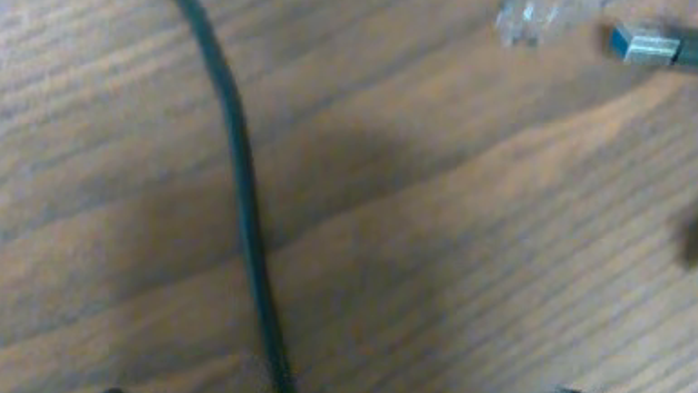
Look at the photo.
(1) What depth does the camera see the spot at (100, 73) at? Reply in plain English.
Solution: I'd estimate 15.5cm.
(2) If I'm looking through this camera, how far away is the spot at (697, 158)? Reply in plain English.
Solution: Approximately 15.0cm.
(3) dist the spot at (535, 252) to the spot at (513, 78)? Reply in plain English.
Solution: Approximately 4.7cm.
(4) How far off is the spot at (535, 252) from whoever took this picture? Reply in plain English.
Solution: Looks like 14.2cm.
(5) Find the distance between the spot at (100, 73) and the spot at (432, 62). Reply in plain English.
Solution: About 8.7cm.
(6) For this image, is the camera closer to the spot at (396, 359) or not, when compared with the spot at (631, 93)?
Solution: yep
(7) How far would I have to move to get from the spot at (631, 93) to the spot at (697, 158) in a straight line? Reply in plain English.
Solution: ~2.3cm
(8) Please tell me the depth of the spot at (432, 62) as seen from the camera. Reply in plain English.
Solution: 15.7cm, roughly.
